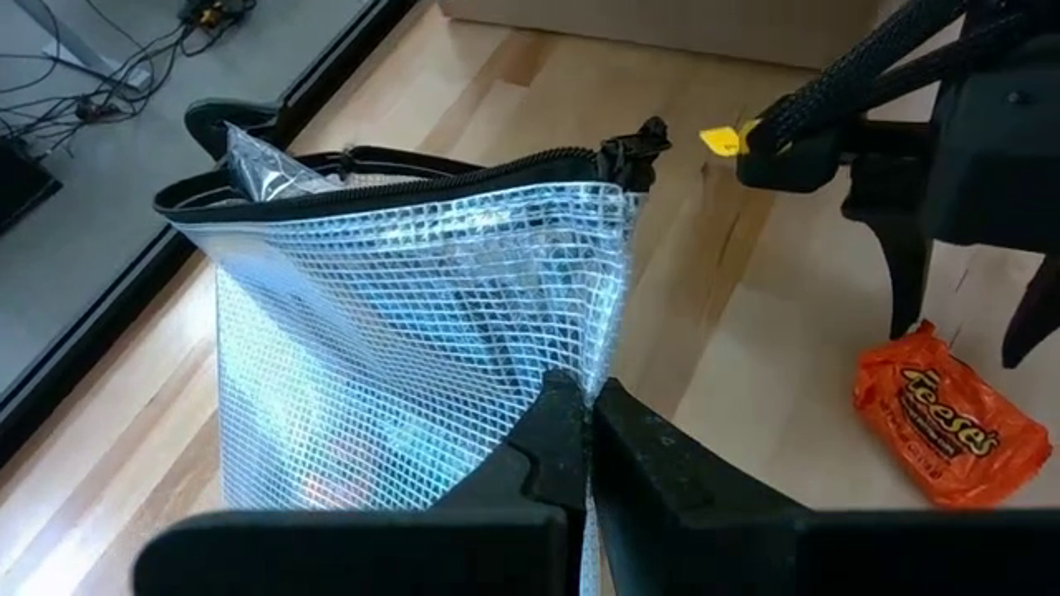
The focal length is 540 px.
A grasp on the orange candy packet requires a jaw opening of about 1.9 inches.
